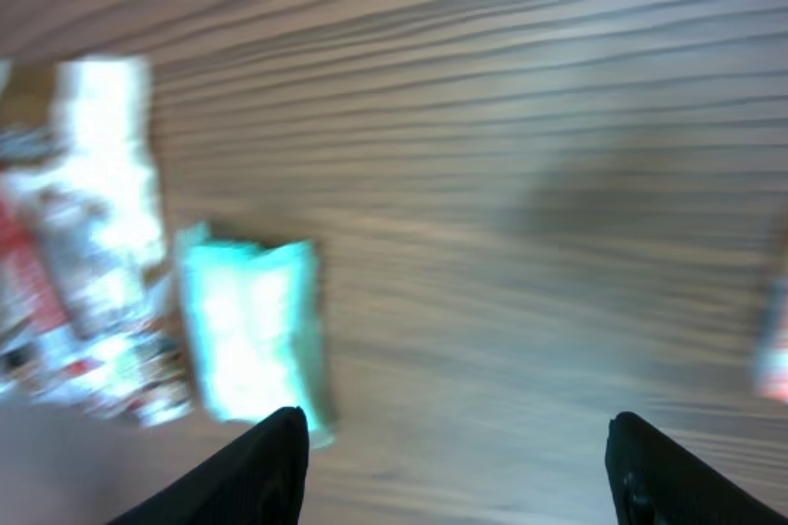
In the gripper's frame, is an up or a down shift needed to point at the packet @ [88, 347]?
Shift down.
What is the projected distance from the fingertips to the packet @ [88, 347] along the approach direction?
The packet @ [88, 347] is 17.1 cm ahead.
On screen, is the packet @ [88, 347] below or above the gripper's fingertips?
In the image, the packet @ [88, 347] is above the gripper's fingertips.
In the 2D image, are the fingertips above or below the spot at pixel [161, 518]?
In the 2D image, the fingertips are above the spot at pixel [161, 518].
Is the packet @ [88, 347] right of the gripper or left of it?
I'd say left.
